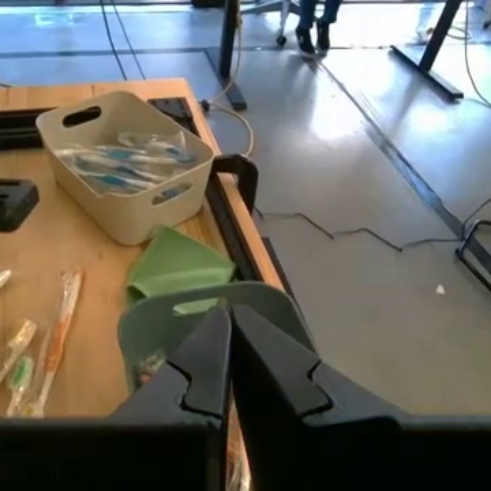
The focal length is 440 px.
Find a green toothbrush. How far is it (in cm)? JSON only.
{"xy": [22, 375], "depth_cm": 37.6}
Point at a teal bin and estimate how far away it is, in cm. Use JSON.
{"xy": [154, 328], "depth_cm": 36.9}
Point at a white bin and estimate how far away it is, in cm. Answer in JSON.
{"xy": [127, 216], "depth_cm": 46.4}
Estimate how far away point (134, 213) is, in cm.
46.1
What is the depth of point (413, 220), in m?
1.85
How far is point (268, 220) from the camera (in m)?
1.80
